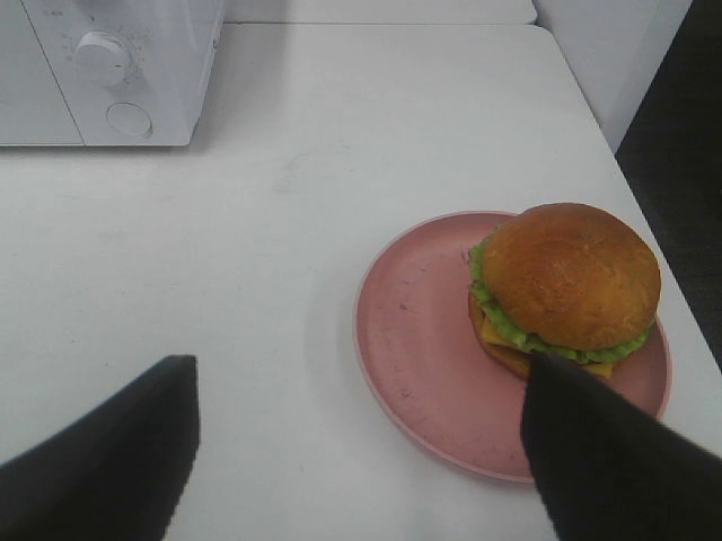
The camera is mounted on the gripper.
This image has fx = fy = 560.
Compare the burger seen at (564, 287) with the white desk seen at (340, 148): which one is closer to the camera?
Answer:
burger
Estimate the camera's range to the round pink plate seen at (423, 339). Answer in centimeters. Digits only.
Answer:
38.5
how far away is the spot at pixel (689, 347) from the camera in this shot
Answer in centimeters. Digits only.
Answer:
39.7
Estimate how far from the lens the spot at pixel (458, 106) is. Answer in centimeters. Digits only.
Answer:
57.9
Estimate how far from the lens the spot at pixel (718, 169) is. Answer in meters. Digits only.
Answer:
1.614
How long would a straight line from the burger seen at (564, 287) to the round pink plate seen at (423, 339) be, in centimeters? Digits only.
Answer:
11.0
